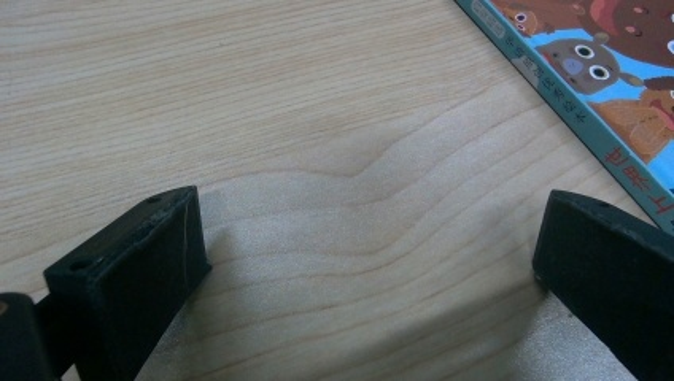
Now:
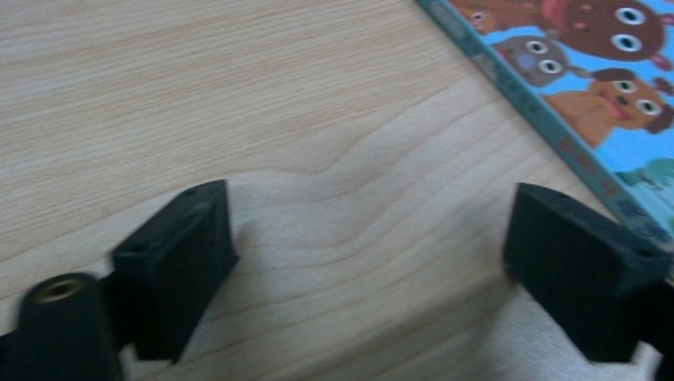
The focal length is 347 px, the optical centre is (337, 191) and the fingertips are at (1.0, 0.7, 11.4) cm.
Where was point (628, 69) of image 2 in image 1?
out of view
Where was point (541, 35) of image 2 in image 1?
[588, 39]
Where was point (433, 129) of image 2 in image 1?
[471, 134]
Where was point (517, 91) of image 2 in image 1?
[563, 97]
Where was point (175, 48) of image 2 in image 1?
[203, 40]
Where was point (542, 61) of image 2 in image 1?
[590, 66]
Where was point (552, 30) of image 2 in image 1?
[600, 34]
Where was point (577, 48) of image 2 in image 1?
[628, 54]
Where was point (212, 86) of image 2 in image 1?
[240, 81]
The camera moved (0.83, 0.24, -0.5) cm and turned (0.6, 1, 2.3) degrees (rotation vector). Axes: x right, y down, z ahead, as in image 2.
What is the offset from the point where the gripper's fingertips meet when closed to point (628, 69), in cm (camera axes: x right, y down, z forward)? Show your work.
Match in image 1: out of view, so can't triangulate
Estimated depth ≈ 12.1 cm
Right of the camera ≈ 10.3 cm
Down from the camera ≈ -4.3 cm
Offset = (right, down, depth) - fingertips = (10.3, -4.3, 12.1) - (1.0, 0.7, 11.4) = (9.3, -5.0, 0.7) cm
Would the fingertips close on that exact spot? no
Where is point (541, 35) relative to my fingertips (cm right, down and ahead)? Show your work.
Match in image 1: (588, 39)
Lens distortion: small
With the camera's turn undone = (588, 39) rotated by (-0.6, -1, -2.3) degrees = (572, 35)
Shift in x = 572 - 541 = 31 px
Pixels from centre = 572 - 337 = 235 px
Depth = (focal length × move right - pixels from centre × move ahead) / shift = (347 × 0.83 - 235 × (-0.5)) / 31 = (288.01 - (-117.5)) / 31 = 405.51 / 31 = 13.1 cm
Right of the camera = (x - centre x) × depth / focal length = (541 - 337) × 13.1 / 347 = 7.7 cm
Down from the camera = (y - centre y) × depth / focal length = (35 - 191) × 13.1 / 347 = -5.9 cm
Offset = (right, down, depth) - fingertips = (7.7, -5.9, 13.1) - (1.0, 0.7, 11.4) = (6.7, -6.6, 1.7) cm
Would the fingertips close on that exact spot? no
